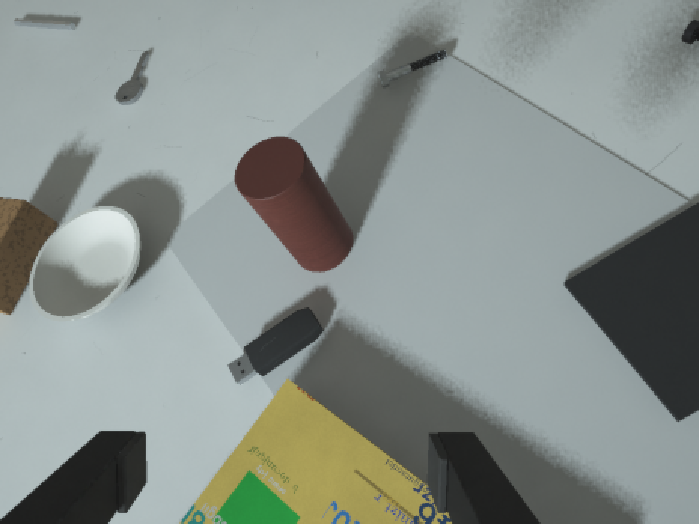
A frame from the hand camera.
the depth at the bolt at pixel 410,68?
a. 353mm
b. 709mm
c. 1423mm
a. 353mm
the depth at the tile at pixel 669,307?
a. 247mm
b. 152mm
a. 247mm
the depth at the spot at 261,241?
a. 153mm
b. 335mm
b. 335mm
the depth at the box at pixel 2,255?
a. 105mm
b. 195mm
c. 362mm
c. 362mm
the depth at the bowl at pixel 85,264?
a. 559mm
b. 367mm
b. 367mm
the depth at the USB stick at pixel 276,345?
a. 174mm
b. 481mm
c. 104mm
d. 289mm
d. 289mm
